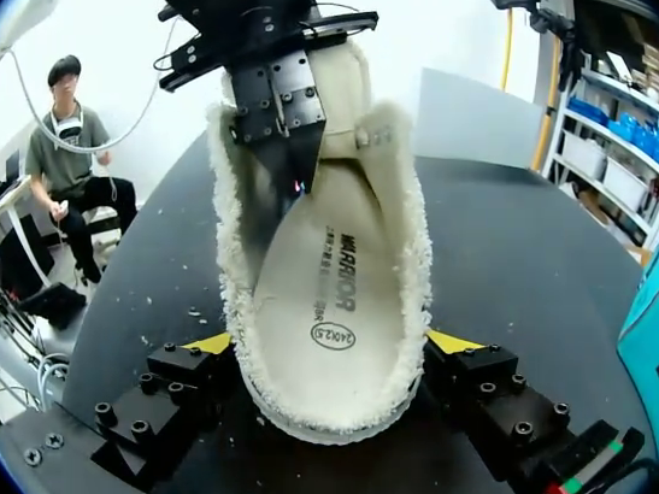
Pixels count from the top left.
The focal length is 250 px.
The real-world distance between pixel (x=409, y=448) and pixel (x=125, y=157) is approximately one hundred ninety-nine centimetres.
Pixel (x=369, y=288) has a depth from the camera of eleven centimetres.
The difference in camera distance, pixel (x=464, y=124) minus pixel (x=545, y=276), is seventeen centimetres.
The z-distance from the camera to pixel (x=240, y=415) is nine centimetres.
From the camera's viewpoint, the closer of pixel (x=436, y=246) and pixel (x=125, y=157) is pixel (x=436, y=246).
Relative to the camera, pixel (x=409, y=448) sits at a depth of eight centimetres.
